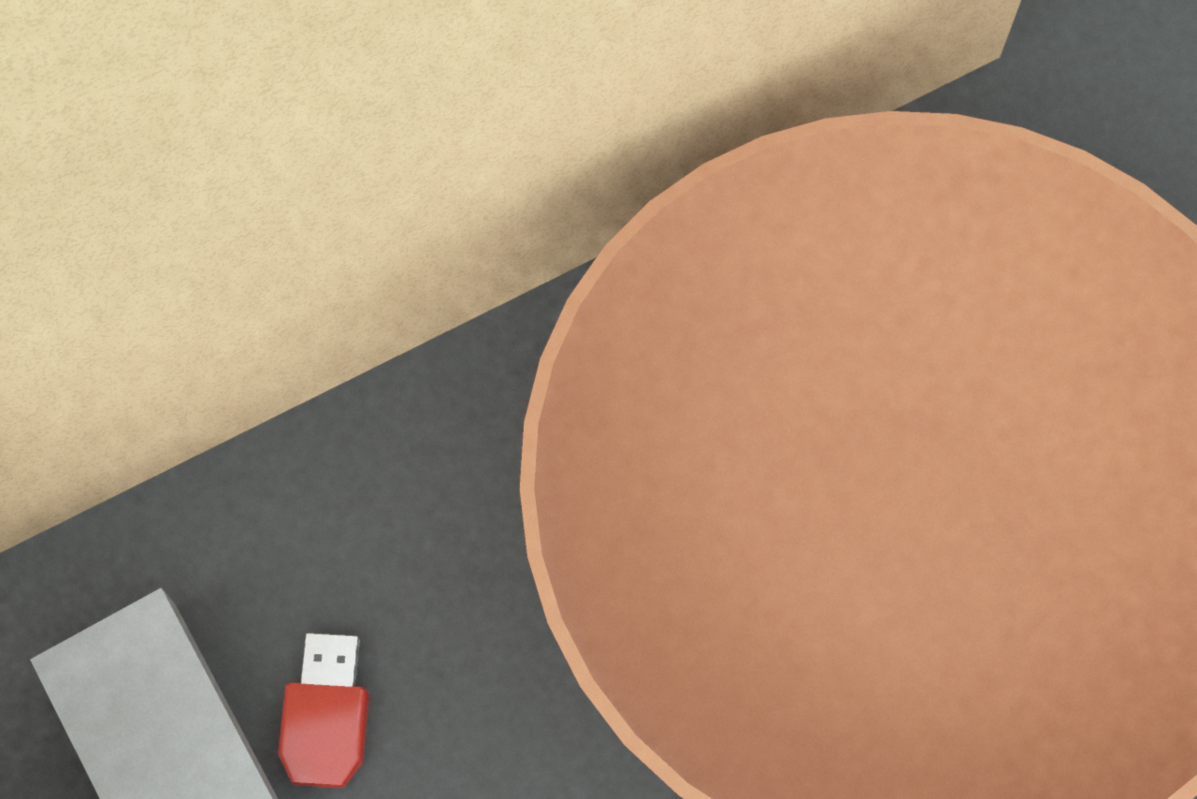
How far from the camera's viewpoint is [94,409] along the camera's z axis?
45.2 cm

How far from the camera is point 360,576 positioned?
1.623ft

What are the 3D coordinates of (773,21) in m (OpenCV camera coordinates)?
(0.037, -0.080, 0.450)

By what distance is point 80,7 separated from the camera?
32.0 cm

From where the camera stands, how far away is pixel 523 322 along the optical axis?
0.515 m

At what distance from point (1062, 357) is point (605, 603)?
4.88 inches

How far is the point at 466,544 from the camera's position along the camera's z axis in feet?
1.631

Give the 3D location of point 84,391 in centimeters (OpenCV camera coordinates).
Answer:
(-10.7, -0.2, 44.2)

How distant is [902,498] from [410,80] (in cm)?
17.0

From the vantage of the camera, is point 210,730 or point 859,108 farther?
point 859,108

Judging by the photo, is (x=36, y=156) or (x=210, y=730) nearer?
(x=36, y=156)

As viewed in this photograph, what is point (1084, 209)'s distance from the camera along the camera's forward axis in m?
0.474

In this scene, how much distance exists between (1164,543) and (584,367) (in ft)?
0.451

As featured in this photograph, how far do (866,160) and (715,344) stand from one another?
0.182 feet

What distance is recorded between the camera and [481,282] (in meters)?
0.497

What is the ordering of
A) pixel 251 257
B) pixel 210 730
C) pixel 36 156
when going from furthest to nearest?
pixel 210 730
pixel 251 257
pixel 36 156

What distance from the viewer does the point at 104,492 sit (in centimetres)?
49.6
